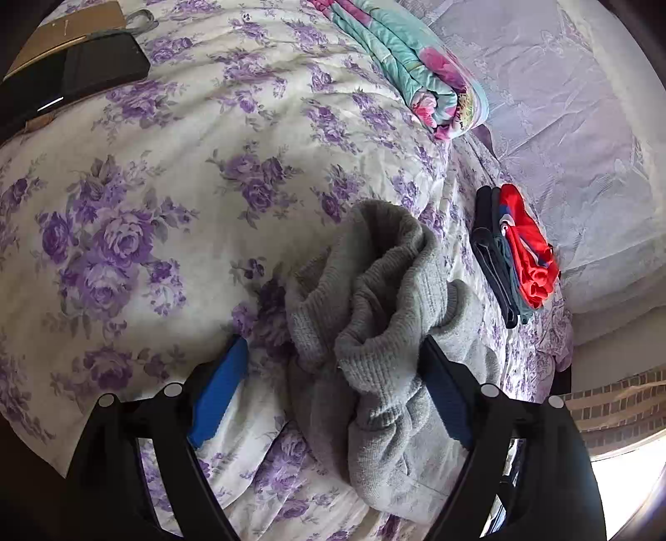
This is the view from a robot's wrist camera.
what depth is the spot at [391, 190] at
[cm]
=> 22.5 cm.
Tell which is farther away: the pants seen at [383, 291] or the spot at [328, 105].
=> The spot at [328, 105].
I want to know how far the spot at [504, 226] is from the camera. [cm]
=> 35.8 cm.
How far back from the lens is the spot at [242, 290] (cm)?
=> 11.4 cm.
